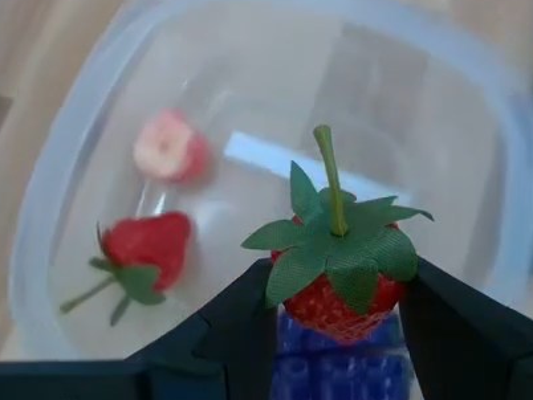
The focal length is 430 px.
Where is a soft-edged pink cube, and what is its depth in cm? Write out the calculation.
Location: (170, 146)
Opposite edges: (144, 125), (194, 178)
Apparent size = √((194 − 144)² + (178 − 125)²) = 73 px
Physical size ≈ 2.9 cm
Depth = focal length × physical size ÷ apparent size = 430 × 2.9 ÷ 73 = 17.1 cm
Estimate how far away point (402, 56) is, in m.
0.209
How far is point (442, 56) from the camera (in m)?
0.210
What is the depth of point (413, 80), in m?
0.207
